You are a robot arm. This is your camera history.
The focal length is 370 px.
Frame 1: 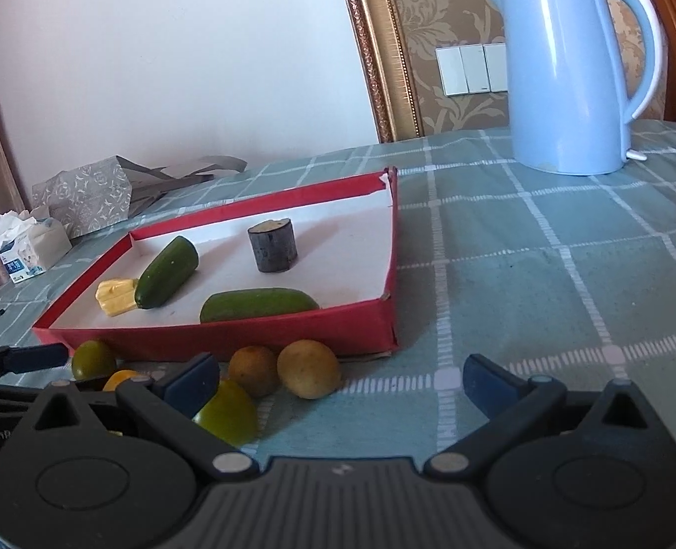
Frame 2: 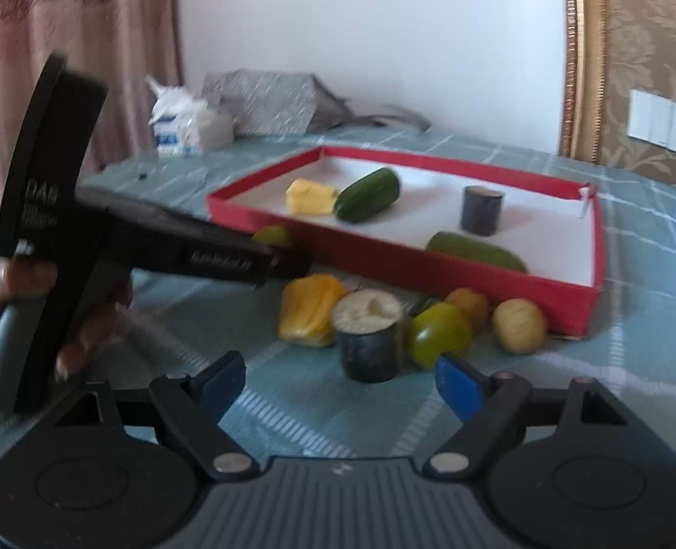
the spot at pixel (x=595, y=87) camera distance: 47.5 centimeters
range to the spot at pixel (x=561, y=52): 54.6 centimeters
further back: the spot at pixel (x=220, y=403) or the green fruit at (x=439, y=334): the green fruit at (x=439, y=334)
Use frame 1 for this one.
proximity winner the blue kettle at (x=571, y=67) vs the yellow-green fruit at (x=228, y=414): the yellow-green fruit
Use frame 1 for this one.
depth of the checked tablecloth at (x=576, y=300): 18.5 centimeters
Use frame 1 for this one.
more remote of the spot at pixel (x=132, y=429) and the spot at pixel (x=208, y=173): the spot at pixel (x=208, y=173)
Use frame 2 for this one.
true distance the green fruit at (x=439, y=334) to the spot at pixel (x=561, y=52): 72.8 centimeters
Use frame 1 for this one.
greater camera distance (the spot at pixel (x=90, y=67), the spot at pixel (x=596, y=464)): the spot at pixel (x=90, y=67)
